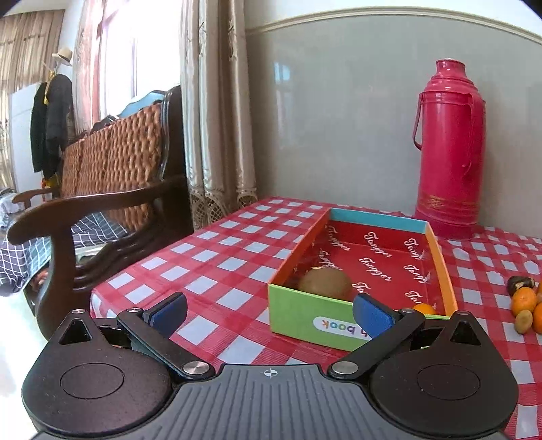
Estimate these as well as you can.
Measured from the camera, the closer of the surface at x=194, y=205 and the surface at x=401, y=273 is the surface at x=401, y=273.
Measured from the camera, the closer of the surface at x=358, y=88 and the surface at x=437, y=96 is the surface at x=437, y=96.
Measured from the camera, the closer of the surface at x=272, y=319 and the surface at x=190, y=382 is the surface at x=190, y=382.
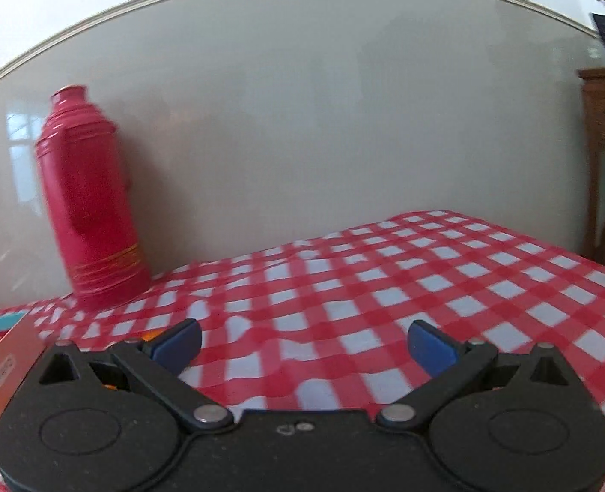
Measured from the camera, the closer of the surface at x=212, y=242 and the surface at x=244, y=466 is the surface at x=244, y=466.
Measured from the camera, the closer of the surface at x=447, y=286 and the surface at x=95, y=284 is the surface at x=447, y=286.
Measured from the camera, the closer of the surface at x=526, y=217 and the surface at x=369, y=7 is the surface at x=369, y=7.
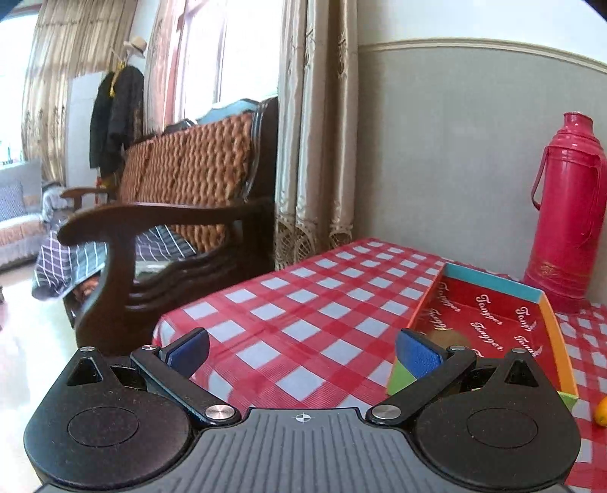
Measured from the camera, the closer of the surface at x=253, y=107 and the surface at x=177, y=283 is the surface at x=177, y=283.
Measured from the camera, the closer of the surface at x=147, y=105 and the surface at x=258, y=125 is the surface at x=258, y=125.
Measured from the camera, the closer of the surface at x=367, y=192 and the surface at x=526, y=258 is the surface at x=526, y=258.
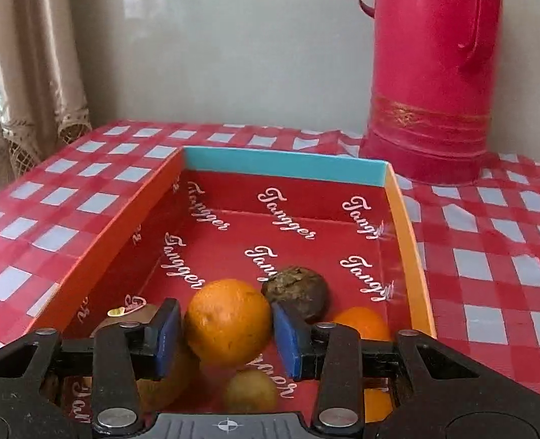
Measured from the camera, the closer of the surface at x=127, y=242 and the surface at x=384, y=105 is the surface at x=127, y=242.
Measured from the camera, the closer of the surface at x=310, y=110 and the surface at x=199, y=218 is the surface at x=199, y=218.
